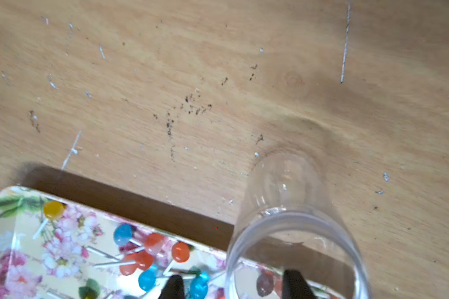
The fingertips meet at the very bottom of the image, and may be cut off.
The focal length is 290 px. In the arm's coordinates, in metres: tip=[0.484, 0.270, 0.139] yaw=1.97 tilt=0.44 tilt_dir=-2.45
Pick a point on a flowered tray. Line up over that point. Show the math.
Flowered tray: at (30, 267)
Where the gripper would land: (251, 188)
Gap right in the image ≈ -0.192 m
Gap up in the image ≈ -0.073 m
Image right, in the arm's axes = (cos(yaw), sin(yaw)) = (cos(1.97), sin(1.97)) = (-0.389, 0.921)
Image up, in the arm's axes = (-sin(yaw), cos(yaw)) = (-0.921, -0.389)
Move = gap right × image right + gap up × image up = -0.192 × (-0.389, 0.921) + (-0.073) × (-0.921, -0.389) = (0.142, -0.148) m
Goal = tip + move = (0.484, 0.270) + (0.142, -0.148) = (0.626, 0.122) m
Length of the move = √(0.142² + (-0.148)²) = 0.205 m
Lined up before the move (within 0.02 m)? 0.205 ≥ 0.02, so no
